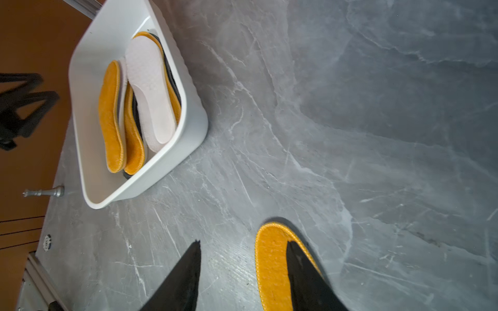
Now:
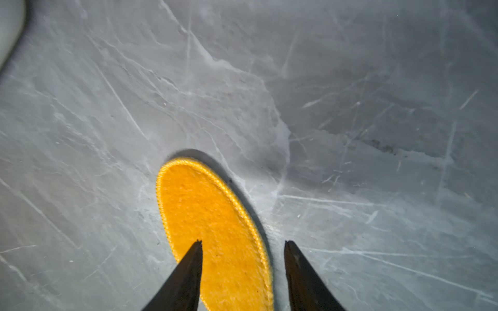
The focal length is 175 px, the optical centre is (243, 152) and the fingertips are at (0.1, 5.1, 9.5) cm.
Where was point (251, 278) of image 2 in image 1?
out of view
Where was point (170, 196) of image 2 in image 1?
[265, 247]
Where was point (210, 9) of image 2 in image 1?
[301, 142]
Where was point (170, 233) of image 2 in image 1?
[260, 276]
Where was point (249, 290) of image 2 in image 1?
out of view
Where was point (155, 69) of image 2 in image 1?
[265, 168]
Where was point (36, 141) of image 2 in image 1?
[187, 197]
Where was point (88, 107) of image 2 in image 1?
[222, 183]
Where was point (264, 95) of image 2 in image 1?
[333, 191]
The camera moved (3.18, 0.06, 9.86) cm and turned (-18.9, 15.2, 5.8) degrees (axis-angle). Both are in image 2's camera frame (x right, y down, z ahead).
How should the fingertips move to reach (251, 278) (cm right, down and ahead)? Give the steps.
Same point in image 1: out of view, so can't triangulate
Depth by eye ~ 14.3 cm
Right of the camera ~ 0.6 cm
Down from the camera ~ 9.7 cm
From the fingertips = (right, down, depth) - fingertips = (0.6, 9.7, 14.3) - (0.1, 5.1, 9.5) = (0.5, 4.6, 4.8) cm
Between the fingers? no
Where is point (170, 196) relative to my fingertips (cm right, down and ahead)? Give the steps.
Same point in image 1: (265, 247)
Lens distortion: small
Without the rotation = (265, 247) rotated by (18.9, -15.2, -5.8) degrees = (224, 181)
Shift in x = 224 - 170 = 54 px
Pixels from centre = 224 - 243 = -19 px
Depth = (focal length * move right - pixels from centre * move ahead) / shift = (175 * 3.18 - (-19) * 9.86) / 54 = (556.5 - (-187.34)) / 54 = 743.84 / 54 = 13.8 cm
Right of the camera ~ -5.8 cm
Down from the camera ~ 3.3 cm
From the fingertips = (right, down, depth) - fingertips = (-5.8, 3.3, 13.8) - (0.1, 5.1, 9.5) = (-5.9, -1.8, 4.3) cm
Between the fingers? no
